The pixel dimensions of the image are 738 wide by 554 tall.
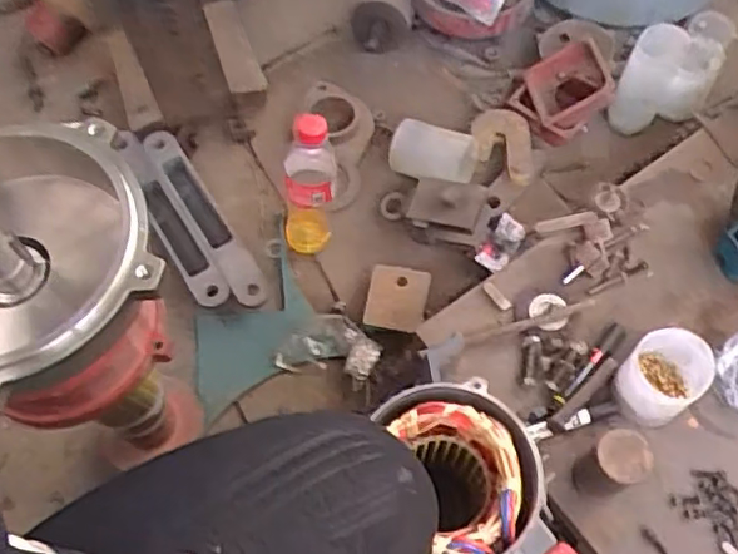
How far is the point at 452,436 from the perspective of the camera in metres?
0.693

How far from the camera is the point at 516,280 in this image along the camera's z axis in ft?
2.924

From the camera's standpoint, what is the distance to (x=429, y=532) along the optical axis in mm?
503

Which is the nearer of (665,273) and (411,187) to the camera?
(665,273)

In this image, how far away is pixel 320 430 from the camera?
0.520 metres

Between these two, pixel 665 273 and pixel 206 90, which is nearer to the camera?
pixel 665 273

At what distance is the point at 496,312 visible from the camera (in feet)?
2.789

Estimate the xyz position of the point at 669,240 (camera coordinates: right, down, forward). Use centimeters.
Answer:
(36.1, -4.4, 90.2)

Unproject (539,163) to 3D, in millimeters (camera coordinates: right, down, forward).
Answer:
(239, -159, 1051)

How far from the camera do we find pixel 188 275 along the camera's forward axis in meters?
0.938

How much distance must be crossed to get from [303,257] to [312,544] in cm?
55.0

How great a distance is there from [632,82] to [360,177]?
0.376 metres

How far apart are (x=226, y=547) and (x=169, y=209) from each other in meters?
0.586

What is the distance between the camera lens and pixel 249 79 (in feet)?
3.490

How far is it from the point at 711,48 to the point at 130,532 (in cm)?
98.7

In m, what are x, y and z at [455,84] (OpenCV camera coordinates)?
(0.128, -0.284, 1.110)

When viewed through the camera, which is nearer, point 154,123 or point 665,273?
point 665,273

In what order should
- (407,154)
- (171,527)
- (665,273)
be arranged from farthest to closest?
(407,154) > (665,273) > (171,527)

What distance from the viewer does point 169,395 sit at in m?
0.907

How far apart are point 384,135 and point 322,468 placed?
2.202ft

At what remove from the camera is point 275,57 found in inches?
47.94

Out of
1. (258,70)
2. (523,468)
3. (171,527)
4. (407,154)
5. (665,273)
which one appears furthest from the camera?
(258,70)

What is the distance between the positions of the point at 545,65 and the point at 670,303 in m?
0.391
